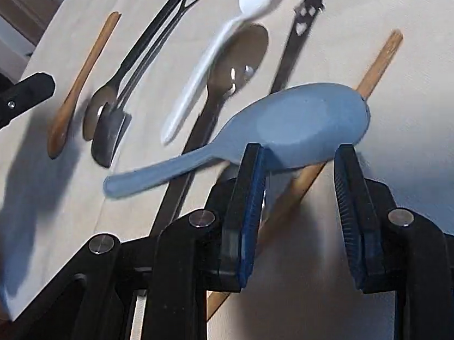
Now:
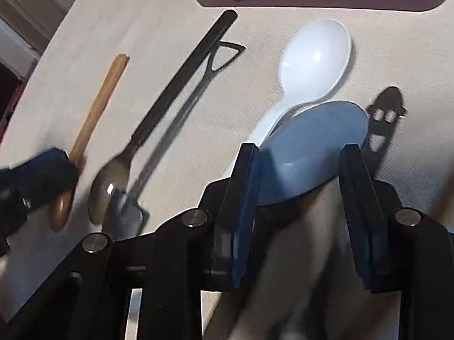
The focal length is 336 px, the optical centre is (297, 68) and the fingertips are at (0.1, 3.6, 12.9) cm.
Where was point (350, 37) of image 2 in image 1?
out of view
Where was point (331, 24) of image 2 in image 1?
out of view
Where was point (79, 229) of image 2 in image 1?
[73, 148]
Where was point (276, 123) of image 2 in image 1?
[230, 30]
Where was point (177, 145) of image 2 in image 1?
[156, 61]
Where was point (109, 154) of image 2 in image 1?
[101, 83]
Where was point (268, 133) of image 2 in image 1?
[223, 37]
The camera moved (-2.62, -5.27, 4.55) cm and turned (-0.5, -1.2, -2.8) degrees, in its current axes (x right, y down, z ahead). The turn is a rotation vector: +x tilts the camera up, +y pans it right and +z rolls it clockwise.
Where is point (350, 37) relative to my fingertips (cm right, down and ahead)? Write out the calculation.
Match in image 1: out of view, so can't triangulate
Depth ≈ 16.2 cm
Right of the camera = (x - centre x) · depth / focal length = (350 - 297) · 16.2 / 336 = 2.6 cm
Down from the camera = (y - centre y) · depth / focal length = (37 - 68) · 16.2 / 336 = -1.5 cm
Offset = (right, down, depth) - fingertips = (2.6, -1.5, 16.2) - (0.1, 3.6, 12.9) = (2.5, -5.1, 3.3) cm
Would the fingertips close on that exact spot? no
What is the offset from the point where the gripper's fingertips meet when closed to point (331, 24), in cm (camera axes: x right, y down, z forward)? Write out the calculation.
Match in image 1: out of view, so can't triangulate
Depth ≈ 16.7 cm
Right of the camera = (x - centre x) · depth / focal length = (331 - 297) · 16.7 / 336 = 1.7 cm
Down from the camera = (y - centre y) · depth / focal length = (24 - 68) · 16.7 / 336 = -2.2 cm
Offset = (right, down, depth) - fingertips = (1.7, -2.2, 16.7) - (0.1, 3.6, 12.9) = (1.6, -5.8, 3.8) cm
Would the fingertips close on that exact spot? no
